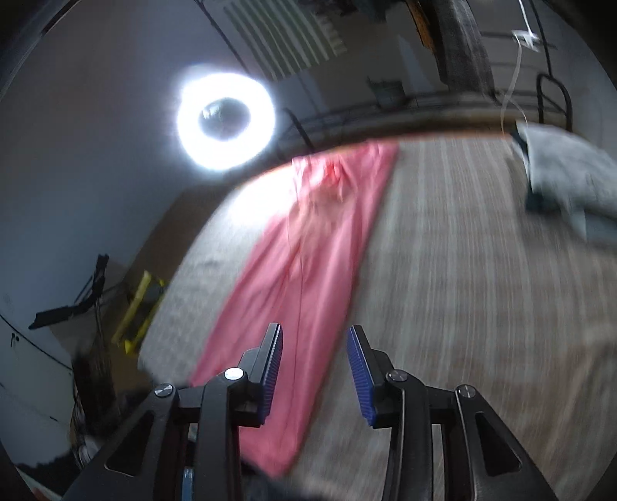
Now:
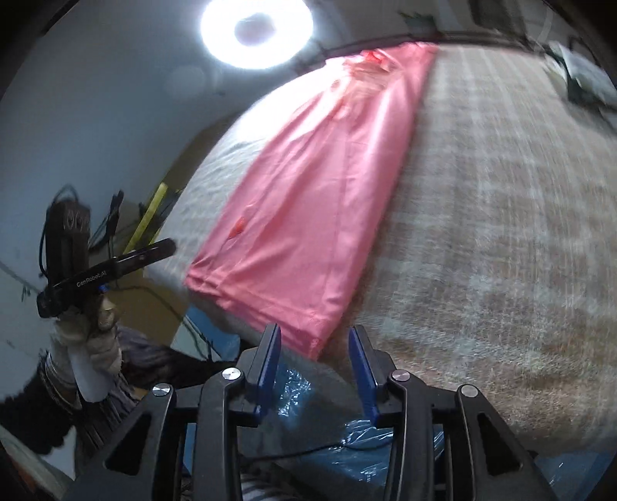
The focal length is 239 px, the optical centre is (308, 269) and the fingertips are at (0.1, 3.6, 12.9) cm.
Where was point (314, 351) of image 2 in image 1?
[281, 472]
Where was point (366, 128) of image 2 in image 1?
[316, 286]
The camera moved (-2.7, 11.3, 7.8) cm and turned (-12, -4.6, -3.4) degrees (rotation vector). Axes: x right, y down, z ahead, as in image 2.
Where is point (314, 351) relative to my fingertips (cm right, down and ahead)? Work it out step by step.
Match in image 1: (281, 472)
Lens distortion: too large to triangulate
Depth by eye ≈ 14.2 cm
Right of the camera ≈ 0.4 cm
Down from the camera ≈ 5.1 cm
Offset = (right, down, depth) − fingertips = (0.4, 5.1, 14.2) − (0.1, 3.6, 12.9) = (0.3, 1.5, 1.3) cm
Would closing now pinch that exact spot? maybe
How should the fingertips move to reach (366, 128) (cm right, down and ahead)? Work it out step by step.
Match in image 1: (316, 286)
Lens distortion: too large to triangulate
Depth by eye ≈ 20.4 cm
Right of the camera ≈ 5.9 cm
Down from the camera ≈ -14.1 cm
Offset = (right, down, depth) − fingertips = (5.9, -14.1, 20.4) − (0.1, 3.6, 12.9) = (5.8, -17.7, 7.5) cm
Would closing now pinch that exact spot? no
